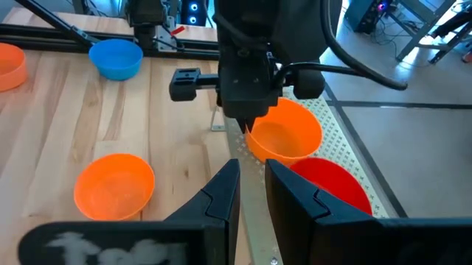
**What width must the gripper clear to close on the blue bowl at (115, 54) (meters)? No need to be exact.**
0.12 m

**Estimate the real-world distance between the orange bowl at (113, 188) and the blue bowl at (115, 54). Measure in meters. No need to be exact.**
0.38 m

